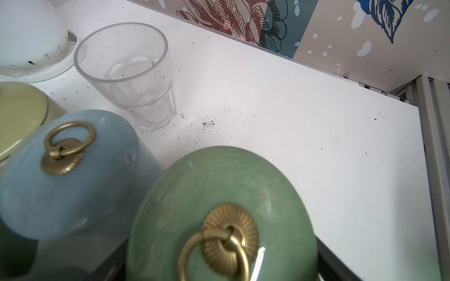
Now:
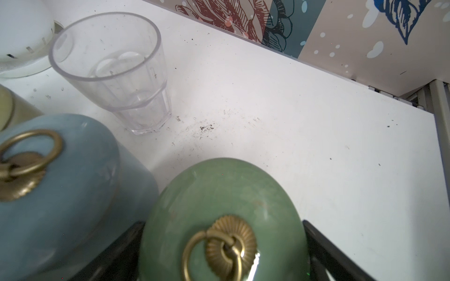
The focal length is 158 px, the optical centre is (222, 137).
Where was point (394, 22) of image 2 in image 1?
[380, 23]
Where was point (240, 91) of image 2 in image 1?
[239, 90]
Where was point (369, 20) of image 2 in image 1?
[357, 21]
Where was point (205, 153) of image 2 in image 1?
[207, 146]
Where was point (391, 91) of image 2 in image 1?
[381, 87]
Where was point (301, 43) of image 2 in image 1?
[296, 44]
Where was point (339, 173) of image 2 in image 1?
[329, 161]
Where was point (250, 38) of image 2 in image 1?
[248, 40]
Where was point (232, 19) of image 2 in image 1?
[230, 23]
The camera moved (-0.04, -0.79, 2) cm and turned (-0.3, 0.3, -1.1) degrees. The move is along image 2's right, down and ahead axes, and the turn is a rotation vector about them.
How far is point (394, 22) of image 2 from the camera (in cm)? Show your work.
In image 1: (380, 23)
Lens distortion: small, but non-square pixels can throw off triangulation
Depth ≈ 24.2 cm
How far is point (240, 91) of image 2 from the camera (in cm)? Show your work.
In image 1: (239, 90)
Lens distortion: small
With the camera's turn undone = (239, 90) rotated by (0.3, -0.3, 1.1) degrees = (239, 89)
Disparity in y = 89 − 91 = -2 px, too small to triangulate
Depth ≈ 23.2 cm
